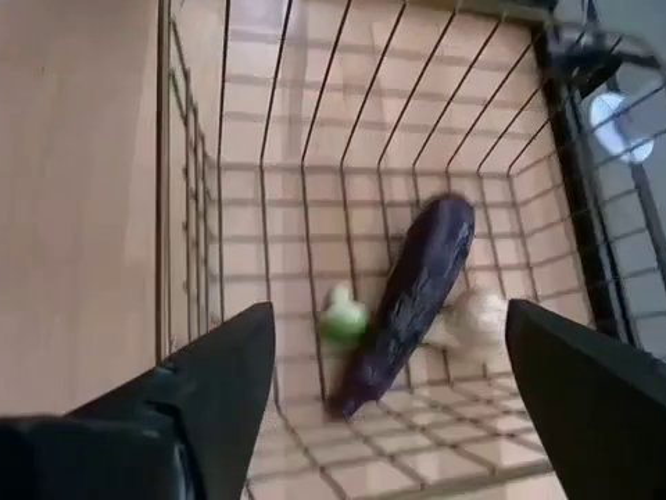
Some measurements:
Is the dark purple eggplant at 412,300 less than 4 inches out from the lens?
Answer:
No.
Estimate the real-world distance between the dark purple eggplant at 412,300 and the surface at 120,299.
Answer:
6.6 inches.
What is the depth value of the surface at 35,378?
Answer:
9.2 inches.
Which is nearer to us in this shot, the surface at 120,299 or the surface at 591,315?
Answer:
The surface at 120,299.
Guess how far the surface at 75,179 is from the lens.
Answer:
10.7 inches.
What's the distance to the surface at 514,236 from the camera position?
Answer:
13.7 inches.
Would the surface at 602,359 be more than 2 inches from the camera in this shot?
Answer:
Yes.
